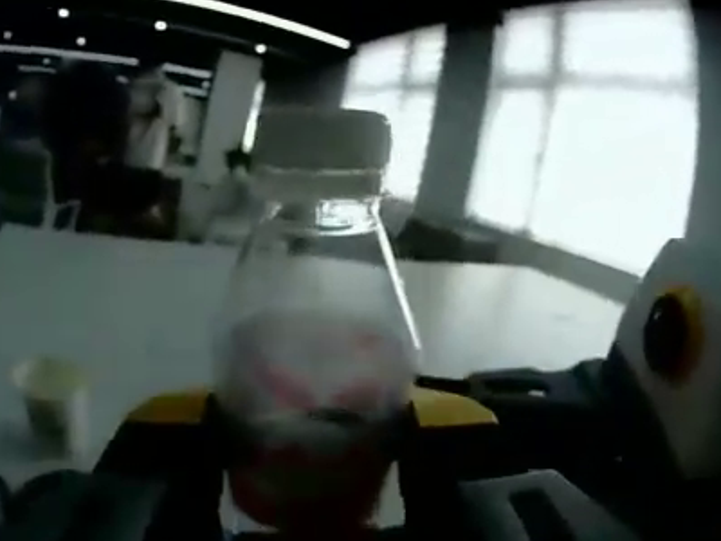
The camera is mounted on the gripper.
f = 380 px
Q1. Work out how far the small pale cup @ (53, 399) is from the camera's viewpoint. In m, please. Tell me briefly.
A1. Depth: 0.23 m.

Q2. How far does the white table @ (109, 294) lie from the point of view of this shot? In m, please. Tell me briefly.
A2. Around 0.60 m.

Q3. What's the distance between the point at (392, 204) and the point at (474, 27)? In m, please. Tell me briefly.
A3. roughly 1.78 m

